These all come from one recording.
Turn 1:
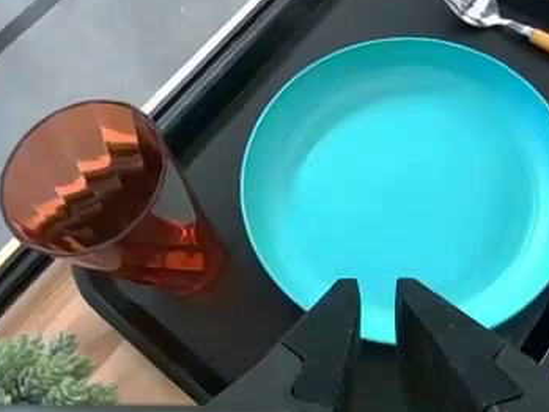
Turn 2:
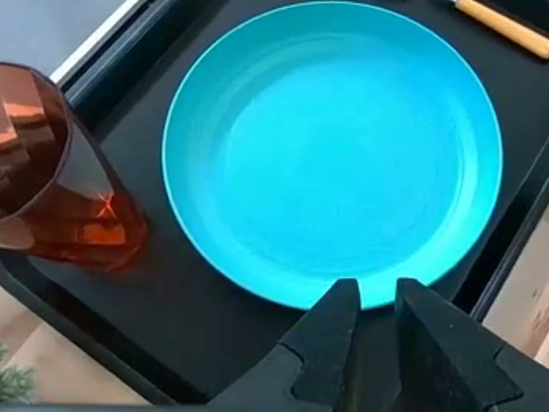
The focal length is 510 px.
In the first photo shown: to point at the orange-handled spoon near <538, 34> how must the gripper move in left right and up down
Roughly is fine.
Lining up the fingers on the orange-handled spoon near <538, 34> means moving them 170 mm right and 52 mm up.
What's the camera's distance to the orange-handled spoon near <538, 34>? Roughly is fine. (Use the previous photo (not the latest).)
The range from the camera to the orange-handled spoon near <538, 34> is 454 mm.
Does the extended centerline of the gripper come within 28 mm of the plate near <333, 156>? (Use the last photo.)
Nope.
